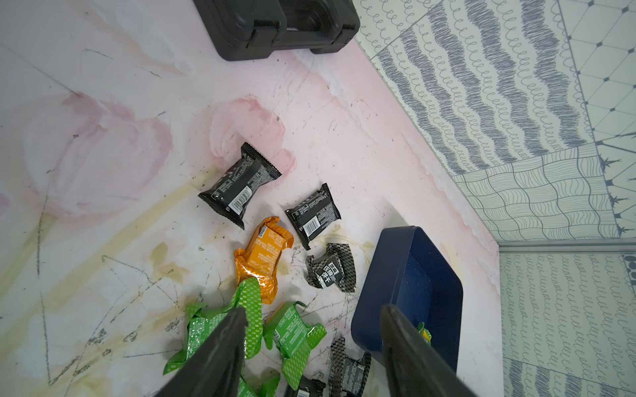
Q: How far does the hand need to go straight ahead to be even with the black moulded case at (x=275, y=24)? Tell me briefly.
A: Still 0.239 m.
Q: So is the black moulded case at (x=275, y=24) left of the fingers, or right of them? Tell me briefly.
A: From what I can see, left.
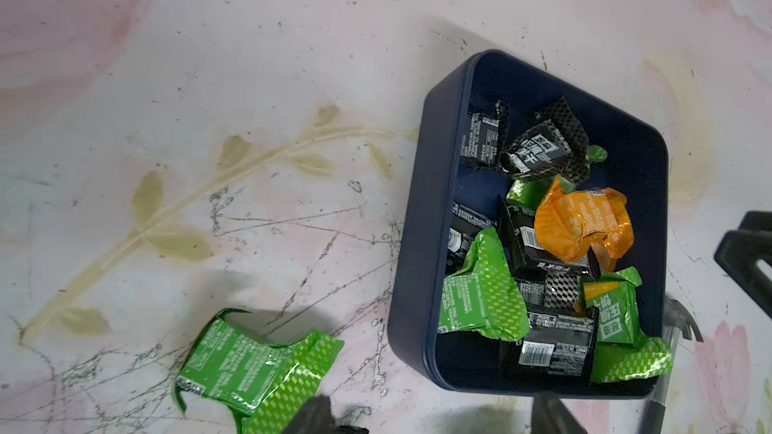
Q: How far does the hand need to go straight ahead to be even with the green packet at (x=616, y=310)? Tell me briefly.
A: Still 0.152 m.
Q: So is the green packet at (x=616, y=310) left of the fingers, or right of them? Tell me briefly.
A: From what I can see, right.
